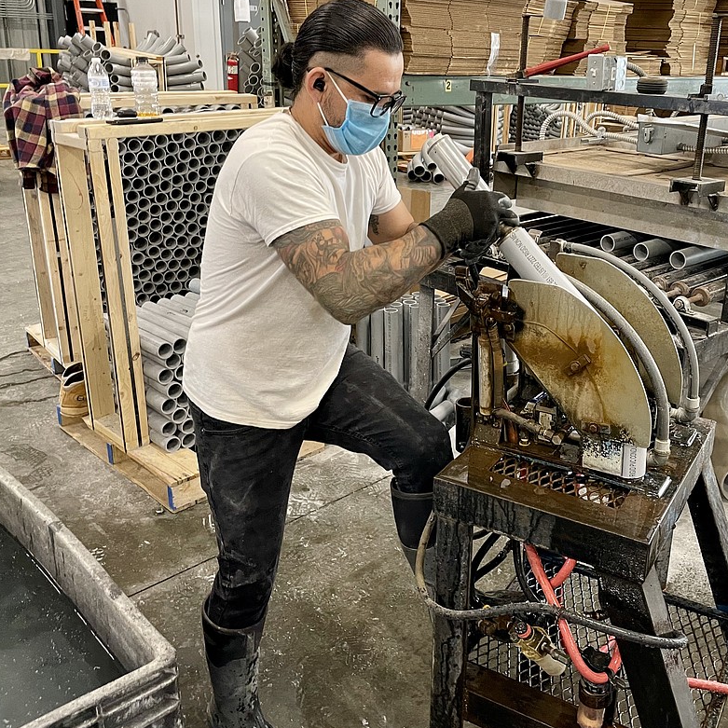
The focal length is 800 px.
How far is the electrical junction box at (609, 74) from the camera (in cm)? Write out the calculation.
Edges: (586, 73), (626, 73)
Real size ≈ 11.2 cm
Apparent size = 626 - 586 = 40 px
Depth = focal length × real size / apparent size = 800 × 11.2 / 40 = 224.0 cm
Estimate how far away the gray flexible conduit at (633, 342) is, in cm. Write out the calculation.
Edges: (578, 280), (662, 465)
Real size ≈ 33.5 cm
Apparent size = √((662 - 578)² + (465 - 280)²) = 203 px
Depth = focal length × real size / apparent size = 800 × 33.5 / 203 = 132.0 cm
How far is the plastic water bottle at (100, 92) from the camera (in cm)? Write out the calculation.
Edges: (96, 57), (103, 120)
Real size ≈ 24.5 cm
Apparent size = √((103 - 96)² + (120 - 57)²) = 63 px
Depth = focal length × real size / apparent size = 800 × 24.5 / 63 = 311.1 cm
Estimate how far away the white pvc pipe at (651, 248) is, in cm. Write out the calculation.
Edges: (632, 255), (672, 244)
Real size ≈ 11.7 cm
Apparent size = √((672 - 632)² + (255 - 244)²) = 41 px
Depth = focal length × real size / apparent size = 800 × 11.7 / 41 = 228.3 cm
